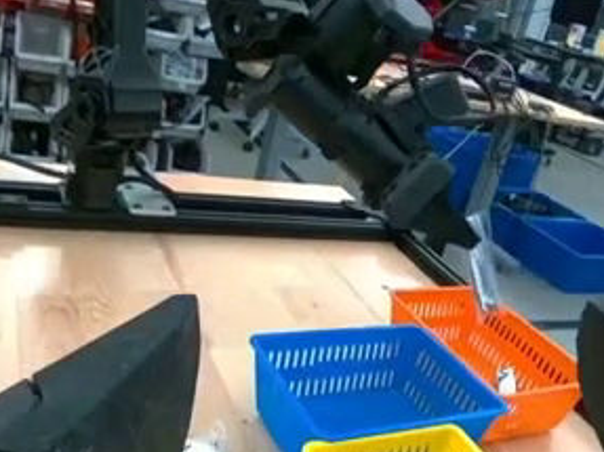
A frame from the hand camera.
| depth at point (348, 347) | 52.1 centimetres |
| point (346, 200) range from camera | 90.1 centimetres |
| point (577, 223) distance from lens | 339.8 centimetres |
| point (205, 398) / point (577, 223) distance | 325.4 centimetres |
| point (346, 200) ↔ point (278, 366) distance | 43.4 centimetres |
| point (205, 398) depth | 49.5 centimetres |
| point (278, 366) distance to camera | 49.7 centimetres |
